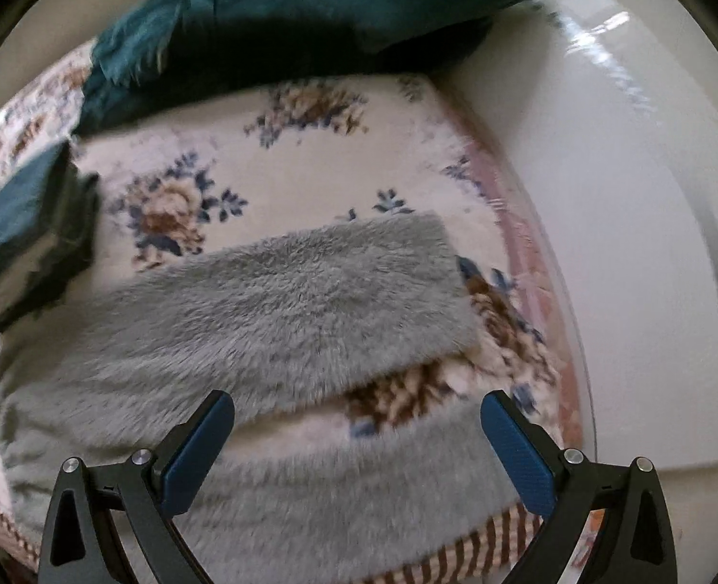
**Question:** Measure the spot at x=225, y=466 to the spot at x=183, y=272, straight line. Give it in cm. Return JSON.
**Answer:** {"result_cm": 26.5}

**Question:** What's the z-distance of the spot at x=225, y=466 from the camera? Give it in cm. Return JSON.
**Answer:** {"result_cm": 30.5}

**Question:** how far away is the spot at x=183, y=272 from the camera in this shot
Give it in cm. Return JSON.
**Answer:** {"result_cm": 37.6}

**Question:** Find the distance between the spot at x=475, y=271 and the spot at x=249, y=381. Give it in cm. Return JSON.
**Answer:** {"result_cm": 38.8}

**Question:** How do the spot at x=475, y=271 and the spot at x=249, y=381 compare, which is closer to the camera? Return JSON.
**Answer:** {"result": "spot at x=249, y=381"}

**Question:** The spot at x=271, y=553 is how far from the camera? Give it in cm. Return JSON.
**Answer:** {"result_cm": 28.1}

